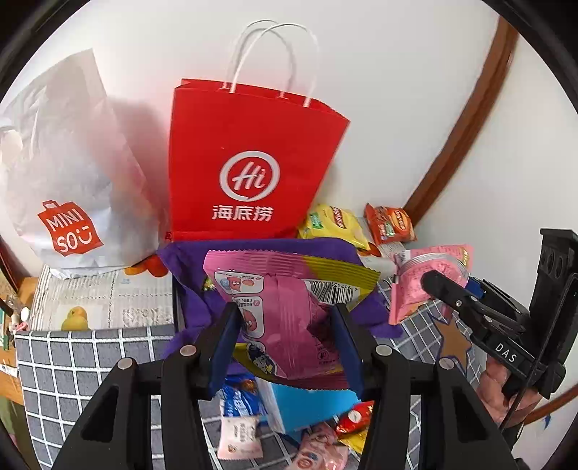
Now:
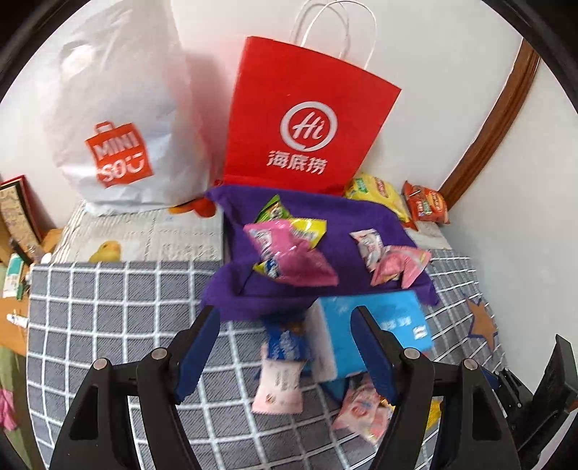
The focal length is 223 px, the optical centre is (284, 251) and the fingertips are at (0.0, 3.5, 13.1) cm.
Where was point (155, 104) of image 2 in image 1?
[89, 181]
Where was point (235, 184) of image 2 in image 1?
[183, 240]
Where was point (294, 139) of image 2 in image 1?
[236, 191]
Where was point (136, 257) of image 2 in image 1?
[101, 323]
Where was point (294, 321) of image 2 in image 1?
[247, 379]
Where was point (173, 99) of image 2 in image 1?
[105, 173]
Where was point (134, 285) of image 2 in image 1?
[103, 352]
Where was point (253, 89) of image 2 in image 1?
[186, 146]
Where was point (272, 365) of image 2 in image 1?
[229, 421]
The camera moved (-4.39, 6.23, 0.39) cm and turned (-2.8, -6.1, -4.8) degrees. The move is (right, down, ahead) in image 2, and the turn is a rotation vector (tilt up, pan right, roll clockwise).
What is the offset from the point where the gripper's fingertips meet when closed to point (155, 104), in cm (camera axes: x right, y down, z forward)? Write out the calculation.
Same point in image 1: (89, 181)
Lens distortion: too large to triangulate
Depth by eye ~ 17.7 cm
Right of the camera ~ -14.4 cm
Down from the camera ~ -16.4 cm
From the fingertips = (right, down, depth) - fingertips = (-14.4, -16.4, 17.7) - (0.0, 3.5, 13.1) = (-14.4, -19.9, 4.6) cm
Between the fingers? no
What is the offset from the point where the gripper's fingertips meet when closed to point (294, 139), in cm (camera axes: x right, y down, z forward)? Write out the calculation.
Same point in image 1: (236, 191)
Lens distortion: too large to triangulate
Depth by eye ~ 30.5 cm
Right of the camera ~ 1.5 cm
Down from the camera ~ -16.8 cm
From the fingertips = (right, down, depth) - fingertips = (1.5, -16.8, 30.5) - (0.0, 3.5, 13.1) = (1.5, -20.3, 17.4) cm
Between the fingers? no
